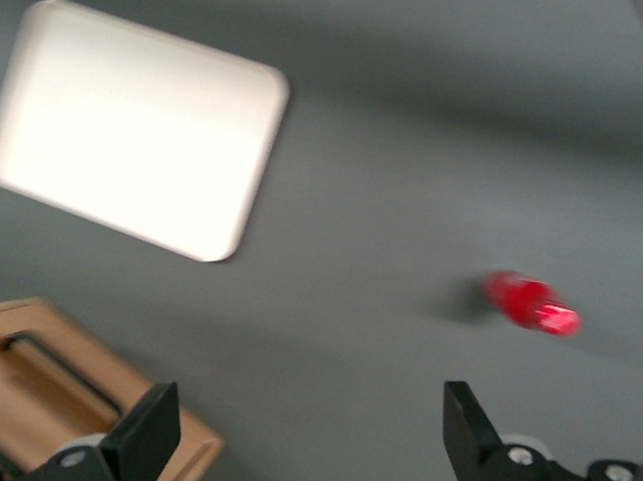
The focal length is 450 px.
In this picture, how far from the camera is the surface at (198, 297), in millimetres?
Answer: It's roughly 625 millimetres from the lens.
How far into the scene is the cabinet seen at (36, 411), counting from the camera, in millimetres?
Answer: Maybe 468 millimetres.
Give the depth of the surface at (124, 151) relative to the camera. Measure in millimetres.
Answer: 628 millimetres.
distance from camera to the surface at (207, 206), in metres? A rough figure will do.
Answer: The surface at (207, 206) sits about 0.62 metres away.
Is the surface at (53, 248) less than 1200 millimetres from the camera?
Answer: yes
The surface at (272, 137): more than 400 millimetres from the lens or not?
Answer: yes
